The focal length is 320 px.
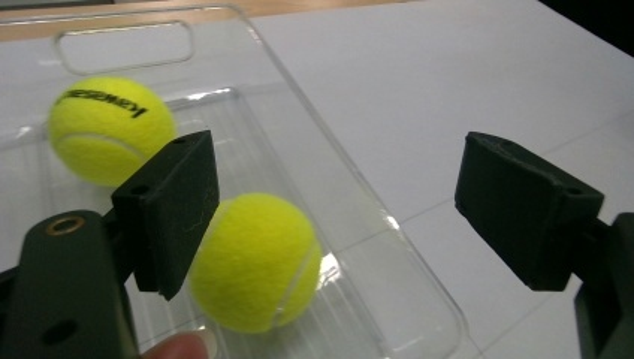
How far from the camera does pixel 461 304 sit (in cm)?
20.1

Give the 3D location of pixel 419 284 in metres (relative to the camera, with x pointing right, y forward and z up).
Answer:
(0.066, 0.203, -0.067)

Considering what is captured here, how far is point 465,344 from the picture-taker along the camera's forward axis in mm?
186

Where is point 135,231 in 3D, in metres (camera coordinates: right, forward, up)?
(-0.040, 0.072, -0.012)

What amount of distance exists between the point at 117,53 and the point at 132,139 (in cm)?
17.8

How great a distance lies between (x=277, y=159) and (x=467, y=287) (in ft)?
0.515

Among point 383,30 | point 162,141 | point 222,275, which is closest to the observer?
point 222,275

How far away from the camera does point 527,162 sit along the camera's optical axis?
0.266 ft

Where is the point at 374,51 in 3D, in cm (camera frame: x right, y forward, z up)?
(6.9, 37.6, 14.8)

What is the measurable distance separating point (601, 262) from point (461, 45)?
0.432 meters

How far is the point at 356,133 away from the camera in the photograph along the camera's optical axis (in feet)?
0.916

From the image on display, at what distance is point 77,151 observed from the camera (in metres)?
0.173

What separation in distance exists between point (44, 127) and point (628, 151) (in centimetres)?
54.7

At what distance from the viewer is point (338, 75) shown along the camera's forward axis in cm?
33.1

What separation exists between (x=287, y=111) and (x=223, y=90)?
62mm

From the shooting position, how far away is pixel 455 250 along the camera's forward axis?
22.4 centimetres

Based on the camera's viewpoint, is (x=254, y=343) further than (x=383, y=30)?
No

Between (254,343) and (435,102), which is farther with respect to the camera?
(435,102)

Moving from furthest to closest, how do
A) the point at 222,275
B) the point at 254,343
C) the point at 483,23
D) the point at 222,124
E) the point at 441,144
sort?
the point at 483,23
the point at 441,144
the point at 222,124
the point at 254,343
the point at 222,275

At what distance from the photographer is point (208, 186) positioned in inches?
3.84

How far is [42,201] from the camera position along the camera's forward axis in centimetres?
19.8

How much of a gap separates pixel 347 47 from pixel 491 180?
321 millimetres

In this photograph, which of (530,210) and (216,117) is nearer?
(530,210)
